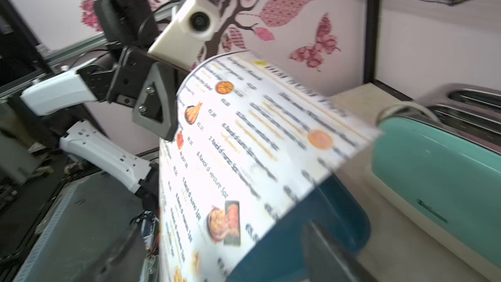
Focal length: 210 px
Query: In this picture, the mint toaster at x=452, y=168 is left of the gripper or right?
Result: Right for the mint toaster at x=452, y=168.
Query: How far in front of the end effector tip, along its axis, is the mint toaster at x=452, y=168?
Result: 18.2 cm ahead.
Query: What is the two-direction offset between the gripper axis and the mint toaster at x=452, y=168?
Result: You'd move 32.9 cm right and 11.2 cm down.
